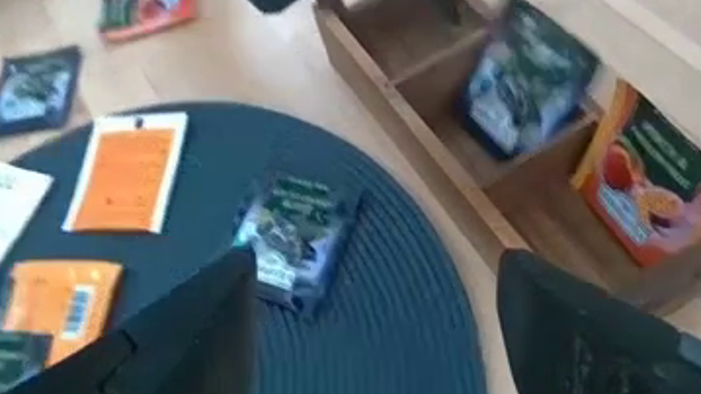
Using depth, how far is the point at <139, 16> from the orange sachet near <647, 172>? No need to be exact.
378 millimeters.

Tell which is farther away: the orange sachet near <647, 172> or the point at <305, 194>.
The point at <305, 194>.

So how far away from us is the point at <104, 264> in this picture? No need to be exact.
362 millimeters.

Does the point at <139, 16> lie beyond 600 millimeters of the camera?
Nope.

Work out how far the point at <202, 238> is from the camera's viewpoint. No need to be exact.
362 millimeters.

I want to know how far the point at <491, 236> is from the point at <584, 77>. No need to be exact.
89 millimeters.

